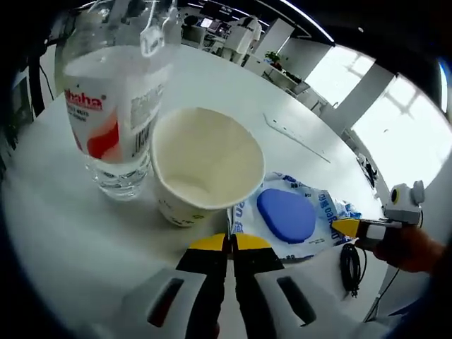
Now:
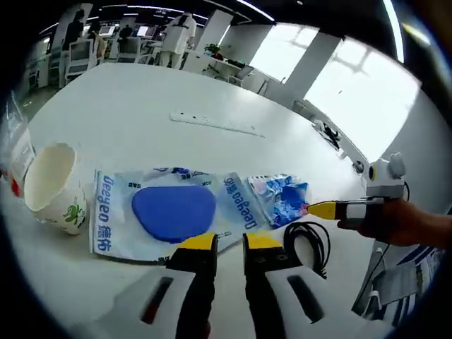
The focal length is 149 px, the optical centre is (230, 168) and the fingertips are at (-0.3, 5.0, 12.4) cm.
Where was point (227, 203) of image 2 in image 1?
[322, 215]
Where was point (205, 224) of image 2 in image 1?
[310, 231]
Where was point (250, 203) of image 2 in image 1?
[337, 218]
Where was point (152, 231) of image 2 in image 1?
[278, 231]
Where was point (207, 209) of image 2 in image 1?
[310, 218]
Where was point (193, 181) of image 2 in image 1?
[299, 190]
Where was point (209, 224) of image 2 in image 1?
[312, 231]
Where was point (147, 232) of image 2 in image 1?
[271, 231]
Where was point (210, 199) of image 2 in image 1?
[312, 210]
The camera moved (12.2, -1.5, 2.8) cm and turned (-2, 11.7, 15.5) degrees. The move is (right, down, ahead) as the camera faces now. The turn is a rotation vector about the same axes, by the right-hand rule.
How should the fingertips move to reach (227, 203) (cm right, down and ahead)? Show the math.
Match in image 1: (322, 215)
Lens distortion: too large to triangulate
Depth ≈ 20.9 cm
Right of the camera = (x − centre x) × depth / focal length = (227 − 230) × 20.9 / 149 = -0.4 cm
Down from the camera = (y − centre y) × depth / focal length = (203 − 168) × 20.9 / 149 = 4.9 cm
Offset = (right, down, depth) − fingertips = (-0.4, 4.9, 20.9) − (-0.3, 5.0, 12.4) = (-0.1, -0.1, 8.5) cm
Between the fingers? no
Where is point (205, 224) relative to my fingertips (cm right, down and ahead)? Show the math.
Match in image 1: (310, 231)
Lens distortion: too large to triangulate
Depth ≈ 17.1 cm
Right of the camera ≈ -3.0 cm
Down from the camera ≈ 6.8 cm
Offset = (right, down, depth) − fingertips = (-3.0, 6.8, 17.1) − (-0.3, 5.0, 12.4) = (-2.7, 1.8, 4.7) cm
Between the fingers? no
